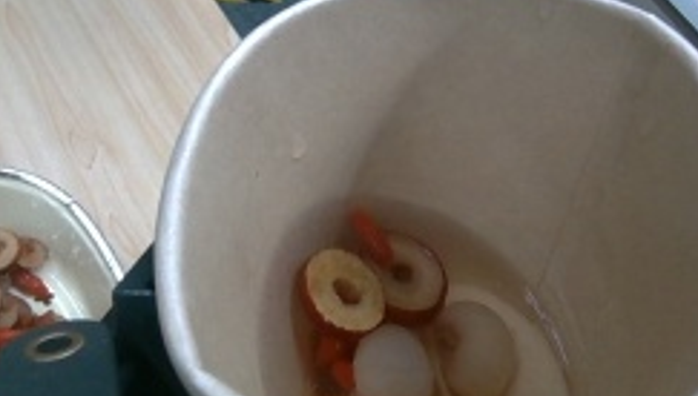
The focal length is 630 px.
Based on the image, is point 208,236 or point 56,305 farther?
point 56,305

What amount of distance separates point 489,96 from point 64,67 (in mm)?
430

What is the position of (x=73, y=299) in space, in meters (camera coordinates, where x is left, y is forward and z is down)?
(0.111, 0.261, 0.041)

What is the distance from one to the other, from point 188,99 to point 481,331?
0.420 meters

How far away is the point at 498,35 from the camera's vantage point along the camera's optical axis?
0.101 m

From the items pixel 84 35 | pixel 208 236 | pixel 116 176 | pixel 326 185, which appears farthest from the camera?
pixel 84 35

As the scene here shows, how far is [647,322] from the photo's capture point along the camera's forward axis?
9.1cm

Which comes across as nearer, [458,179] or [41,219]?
[458,179]

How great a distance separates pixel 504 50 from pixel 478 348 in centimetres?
6.2

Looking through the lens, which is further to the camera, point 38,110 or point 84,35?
point 84,35

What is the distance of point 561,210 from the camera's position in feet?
0.389

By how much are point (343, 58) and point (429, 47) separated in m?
0.017

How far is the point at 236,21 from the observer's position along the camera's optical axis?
1.599m

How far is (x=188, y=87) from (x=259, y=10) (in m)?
1.243

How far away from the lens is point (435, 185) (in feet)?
0.440

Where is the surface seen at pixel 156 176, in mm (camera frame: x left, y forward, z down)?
(134, 449, -16)

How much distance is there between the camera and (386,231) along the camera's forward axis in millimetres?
140

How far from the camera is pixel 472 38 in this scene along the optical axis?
0.338 feet

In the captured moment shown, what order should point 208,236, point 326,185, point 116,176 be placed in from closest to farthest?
point 208,236, point 326,185, point 116,176

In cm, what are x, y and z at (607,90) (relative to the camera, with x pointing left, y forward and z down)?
(-4.0, 9.3, -1.7)

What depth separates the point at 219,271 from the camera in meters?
0.085

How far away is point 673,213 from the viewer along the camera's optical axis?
8.6 centimetres
